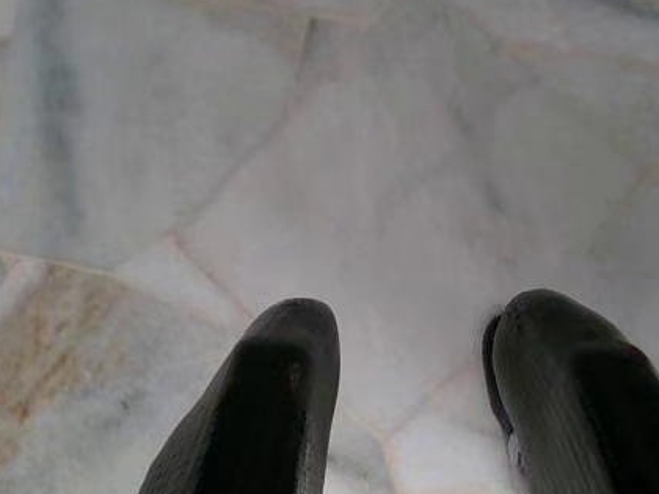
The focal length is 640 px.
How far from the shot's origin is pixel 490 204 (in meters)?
0.646

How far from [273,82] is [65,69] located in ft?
0.819

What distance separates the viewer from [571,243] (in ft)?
2.056

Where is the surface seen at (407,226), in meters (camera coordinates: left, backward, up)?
(-0.081, -0.661, 0.020)

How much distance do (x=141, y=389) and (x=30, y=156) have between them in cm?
29.8

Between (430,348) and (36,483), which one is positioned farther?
(36,483)

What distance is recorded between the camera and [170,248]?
28.09 inches

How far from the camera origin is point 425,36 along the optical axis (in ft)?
2.203

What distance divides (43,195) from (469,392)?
525 mm

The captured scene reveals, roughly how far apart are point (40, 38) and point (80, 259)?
0.864 feet

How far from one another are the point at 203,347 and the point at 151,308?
0.074 metres

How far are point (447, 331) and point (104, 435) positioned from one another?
0.400 meters

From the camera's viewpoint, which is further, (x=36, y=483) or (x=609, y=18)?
(x=36, y=483)

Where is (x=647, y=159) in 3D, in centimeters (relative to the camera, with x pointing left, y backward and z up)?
(-31.7, -61.9, 8.8)

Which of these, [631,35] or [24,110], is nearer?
[631,35]

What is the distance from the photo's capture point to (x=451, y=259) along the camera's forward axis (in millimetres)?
650

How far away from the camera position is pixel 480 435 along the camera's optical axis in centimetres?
63.0

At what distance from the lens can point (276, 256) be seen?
2.254 ft

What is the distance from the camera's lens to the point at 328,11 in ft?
2.275

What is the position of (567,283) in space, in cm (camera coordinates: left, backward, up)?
(-23.8, -62.4, -3.7)

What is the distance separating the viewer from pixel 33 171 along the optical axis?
757 mm
